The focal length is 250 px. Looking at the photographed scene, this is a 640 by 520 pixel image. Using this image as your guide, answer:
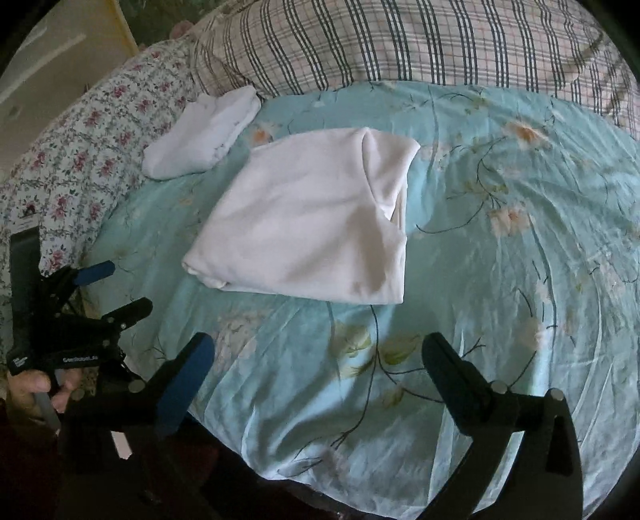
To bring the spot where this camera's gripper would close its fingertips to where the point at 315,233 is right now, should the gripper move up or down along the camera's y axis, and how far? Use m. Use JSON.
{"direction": "up", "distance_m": 0.067}

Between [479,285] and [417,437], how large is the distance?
0.131m

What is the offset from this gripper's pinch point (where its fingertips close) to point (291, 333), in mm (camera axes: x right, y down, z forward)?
(-25, 28, 92)

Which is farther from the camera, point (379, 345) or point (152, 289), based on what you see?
point (152, 289)

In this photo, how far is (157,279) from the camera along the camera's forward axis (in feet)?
1.100

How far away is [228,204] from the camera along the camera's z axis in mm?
281

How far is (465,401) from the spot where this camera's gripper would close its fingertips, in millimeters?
83

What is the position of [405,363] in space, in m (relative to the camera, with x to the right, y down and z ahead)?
(0.068, 0.078, 0.174)

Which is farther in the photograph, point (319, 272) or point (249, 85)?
point (249, 85)

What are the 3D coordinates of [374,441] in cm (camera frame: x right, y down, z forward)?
(4.0, 12.5, 13.8)

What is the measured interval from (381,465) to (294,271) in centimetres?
17.9

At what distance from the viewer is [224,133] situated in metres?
0.540

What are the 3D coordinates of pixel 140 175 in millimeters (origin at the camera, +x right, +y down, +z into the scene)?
(-520, -260, 553)

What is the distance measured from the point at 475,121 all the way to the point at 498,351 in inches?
16.55

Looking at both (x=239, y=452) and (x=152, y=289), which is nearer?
(x=239, y=452)

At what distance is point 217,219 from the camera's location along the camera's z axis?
266 millimetres

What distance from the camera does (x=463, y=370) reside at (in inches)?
2.85

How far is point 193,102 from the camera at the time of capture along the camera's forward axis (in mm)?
633

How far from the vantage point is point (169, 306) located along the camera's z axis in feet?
0.928

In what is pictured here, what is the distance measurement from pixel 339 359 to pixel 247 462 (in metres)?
0.128

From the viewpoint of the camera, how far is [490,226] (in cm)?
21.2

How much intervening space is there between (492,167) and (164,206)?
2.157 ft

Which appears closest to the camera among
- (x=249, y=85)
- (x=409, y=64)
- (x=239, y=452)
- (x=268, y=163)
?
(x=239, y=452)

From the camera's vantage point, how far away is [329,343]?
20.6 cm

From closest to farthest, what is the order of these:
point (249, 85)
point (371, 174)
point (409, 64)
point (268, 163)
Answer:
point (371, 174) → point (268, 163) → point (409, 64) → point (249, 85)

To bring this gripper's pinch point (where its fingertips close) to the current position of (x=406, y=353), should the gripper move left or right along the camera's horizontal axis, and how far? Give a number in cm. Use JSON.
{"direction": "right", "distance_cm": 7.0}

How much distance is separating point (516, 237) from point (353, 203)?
0.182 m
